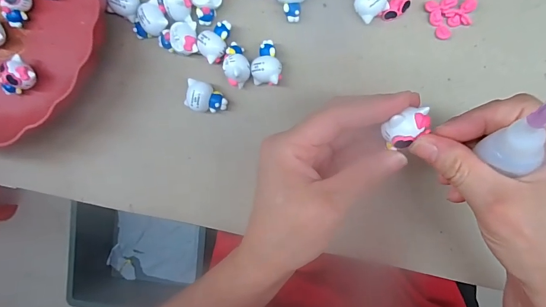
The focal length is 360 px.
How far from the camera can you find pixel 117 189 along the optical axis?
32.4cm

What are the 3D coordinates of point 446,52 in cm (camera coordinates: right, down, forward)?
(14.0, -8.1, 28.6)

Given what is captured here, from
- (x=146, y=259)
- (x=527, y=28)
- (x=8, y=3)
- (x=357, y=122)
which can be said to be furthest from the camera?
(x=146, y=259)

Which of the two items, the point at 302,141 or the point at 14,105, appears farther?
the point at 14,105

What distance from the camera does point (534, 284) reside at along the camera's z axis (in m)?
0.175

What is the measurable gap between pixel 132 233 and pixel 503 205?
110.4 cm

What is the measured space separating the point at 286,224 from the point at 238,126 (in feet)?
0.469

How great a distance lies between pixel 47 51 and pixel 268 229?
283 mm

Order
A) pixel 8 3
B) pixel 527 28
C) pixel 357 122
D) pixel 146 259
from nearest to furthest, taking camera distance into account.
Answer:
1. pixel 357 122
2. pixel 527 28
3. pixel 8 3
4. pixel 146 259

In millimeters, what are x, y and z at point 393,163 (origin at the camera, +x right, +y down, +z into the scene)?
(71, 6, 206)

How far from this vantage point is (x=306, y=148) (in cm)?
20.1

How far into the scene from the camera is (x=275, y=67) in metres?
0.292

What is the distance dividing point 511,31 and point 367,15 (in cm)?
11.5

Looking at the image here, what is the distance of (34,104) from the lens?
0.346 meters

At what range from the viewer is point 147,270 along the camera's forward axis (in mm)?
1124

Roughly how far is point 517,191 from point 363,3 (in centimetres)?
18.0

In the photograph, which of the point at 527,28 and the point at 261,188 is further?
the point at 527,28

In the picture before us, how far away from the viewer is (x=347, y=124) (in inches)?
7.82

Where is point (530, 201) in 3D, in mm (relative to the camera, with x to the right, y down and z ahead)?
(127, 24, 168)

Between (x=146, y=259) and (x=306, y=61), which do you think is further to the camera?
(x=146, y=259)

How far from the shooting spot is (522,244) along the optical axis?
6.73 inches

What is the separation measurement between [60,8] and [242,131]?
0.648ft

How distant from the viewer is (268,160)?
0.670 feet
